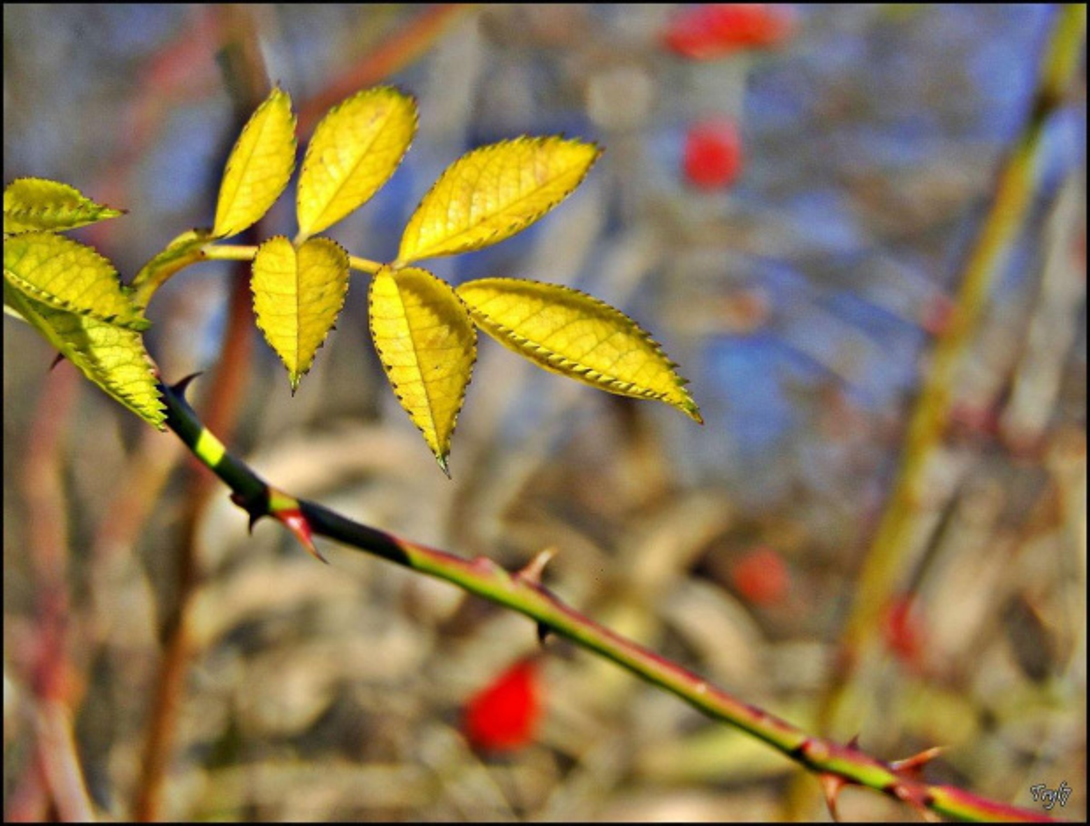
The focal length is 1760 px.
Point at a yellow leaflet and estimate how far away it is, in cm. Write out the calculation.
Pixel: (575, 338)
Edge pixels: (463, 285), (698, 410)
Size in the image = √((698 − 463)² + (410 − 285)²) = 266 px
True size ≈ 2.6 cm
Depth = focal length × true size / size in the image = 1760 × 2.6 / 266 = 17.2 cm
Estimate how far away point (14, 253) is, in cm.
16.9
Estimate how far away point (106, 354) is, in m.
0.167
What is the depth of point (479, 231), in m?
0.180
